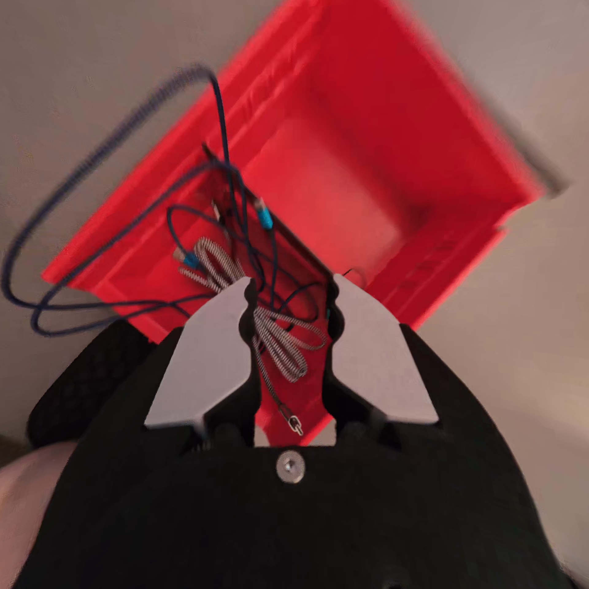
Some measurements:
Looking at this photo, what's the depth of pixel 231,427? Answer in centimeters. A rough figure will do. Approximately 6 centimeters
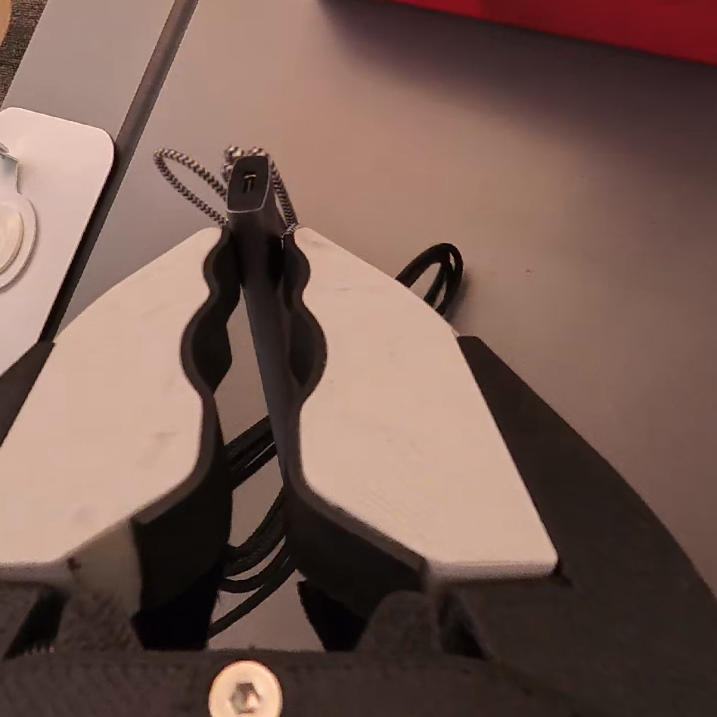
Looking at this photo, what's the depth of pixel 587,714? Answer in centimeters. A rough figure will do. Approximately 6 centimeters
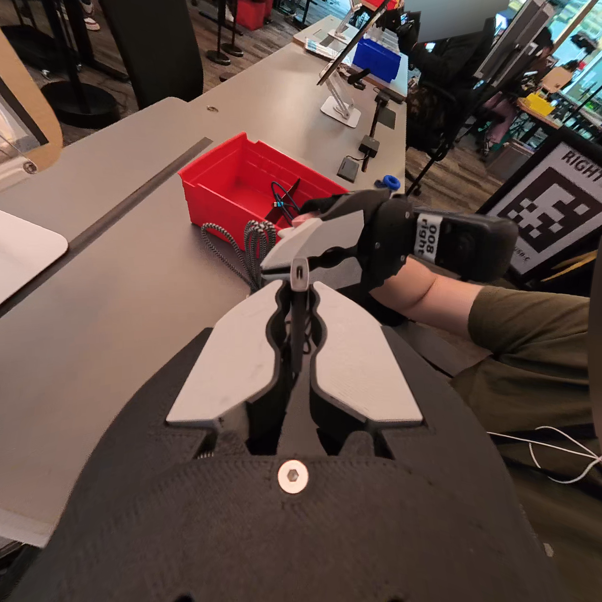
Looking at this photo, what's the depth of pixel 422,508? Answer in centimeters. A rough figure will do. Approximately 5 centimeters
